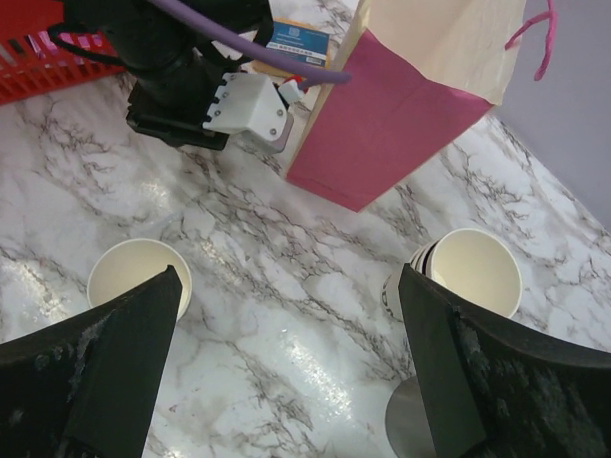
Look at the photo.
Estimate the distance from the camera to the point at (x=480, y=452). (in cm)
8cm
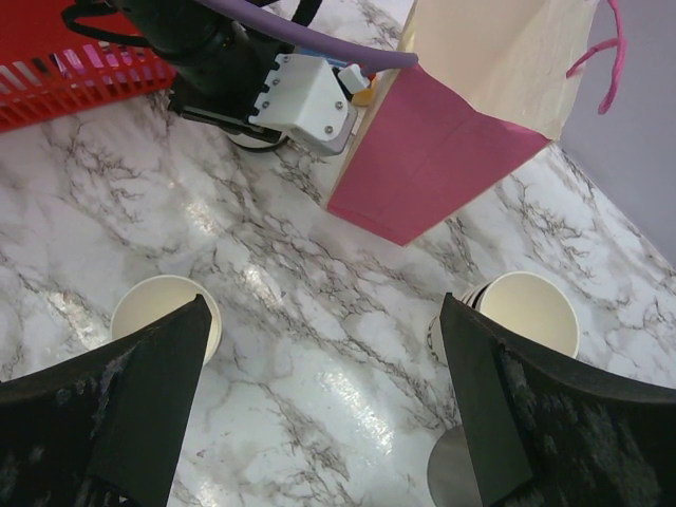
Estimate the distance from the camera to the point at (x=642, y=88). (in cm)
46cm
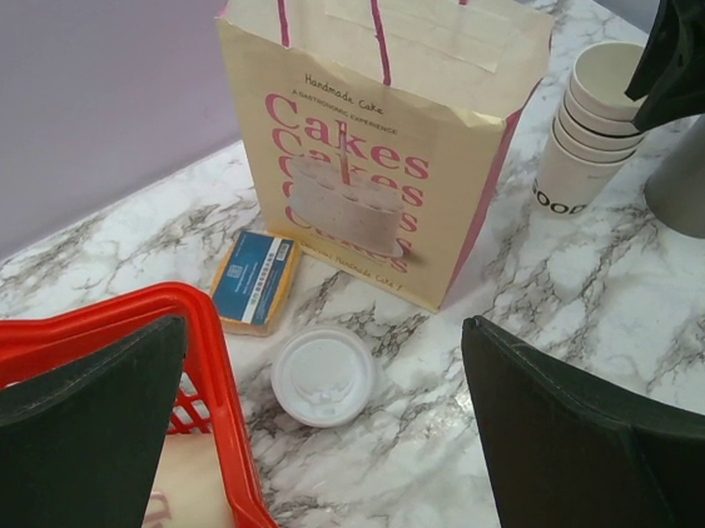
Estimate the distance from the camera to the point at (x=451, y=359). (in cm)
49cm
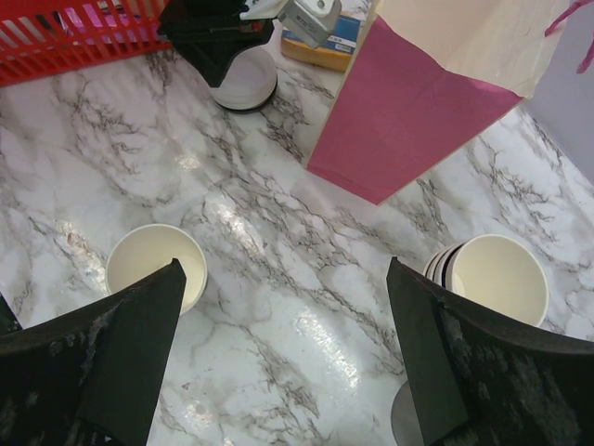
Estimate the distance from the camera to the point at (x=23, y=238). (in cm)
42cm
